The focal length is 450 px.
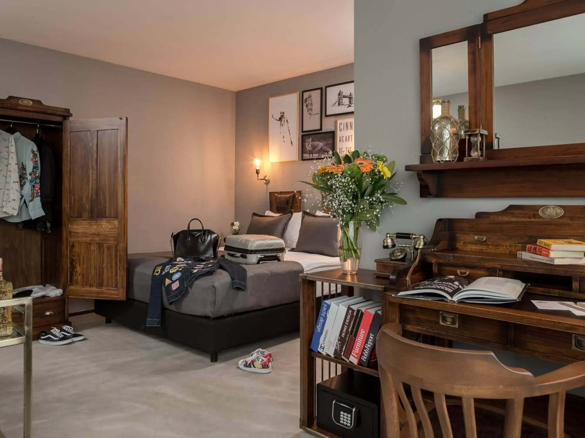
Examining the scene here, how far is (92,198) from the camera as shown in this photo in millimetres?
3980

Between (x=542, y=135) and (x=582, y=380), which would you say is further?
(x=542, y=135)

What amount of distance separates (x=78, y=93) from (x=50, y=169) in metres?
1.05

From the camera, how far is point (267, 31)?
13.6ft

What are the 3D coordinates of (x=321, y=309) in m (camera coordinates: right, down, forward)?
(0.14, 0.44, 2.19)

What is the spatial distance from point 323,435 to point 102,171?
116 inches

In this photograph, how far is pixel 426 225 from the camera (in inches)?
88.0

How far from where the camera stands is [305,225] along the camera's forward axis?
4823mm

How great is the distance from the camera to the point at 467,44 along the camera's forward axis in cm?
205

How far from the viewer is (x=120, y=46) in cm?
446

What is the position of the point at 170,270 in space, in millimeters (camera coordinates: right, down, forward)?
(-959, 407, 3512)

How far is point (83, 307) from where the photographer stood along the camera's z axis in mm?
4813

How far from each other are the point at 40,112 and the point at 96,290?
64.8 inches

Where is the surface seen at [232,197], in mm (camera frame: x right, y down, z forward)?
(-844, -304, 6316)

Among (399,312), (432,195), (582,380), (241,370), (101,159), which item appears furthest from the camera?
(101,159)

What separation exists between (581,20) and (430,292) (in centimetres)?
121

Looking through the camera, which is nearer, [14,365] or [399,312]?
[399,312]

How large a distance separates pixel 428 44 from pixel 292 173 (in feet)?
11.6

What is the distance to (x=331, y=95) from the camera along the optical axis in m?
5.26

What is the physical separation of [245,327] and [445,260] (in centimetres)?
190

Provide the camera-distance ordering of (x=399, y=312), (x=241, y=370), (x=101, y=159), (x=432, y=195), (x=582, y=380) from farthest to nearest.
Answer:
(x=101, y=159)
(x=241, y=370)
(x=432, y=195)
(x=399, y=312)
(x=582, y=380)

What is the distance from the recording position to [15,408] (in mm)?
2445

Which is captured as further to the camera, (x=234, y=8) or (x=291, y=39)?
(x=291, y=39)
